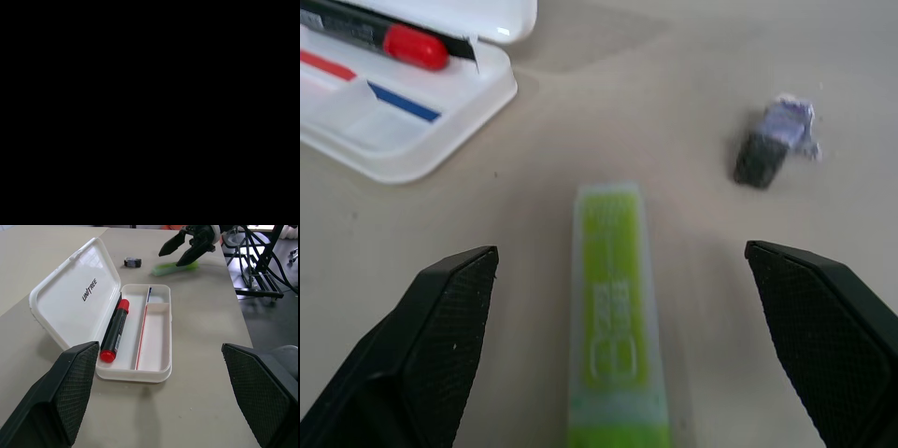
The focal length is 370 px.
The point at 605,226 sits deeper in the scene than the point at 591,390, by 2.7 centimeters.
From the viewpoint of this photo, the green marker @ 614,312 is 9.6 centimeters away.
The scene depth at the point at 434,269 is 7.5 centimeters.
In the depth comparison of the point at 828,394 and the point at 700,257, the closer one is the point at 828,394.
As far as I can tell, the point at 667,351 is 10.3 centimeters from the camera.
From where the picture was taken, the point at 603,329 is about 9.3 centimeters away.
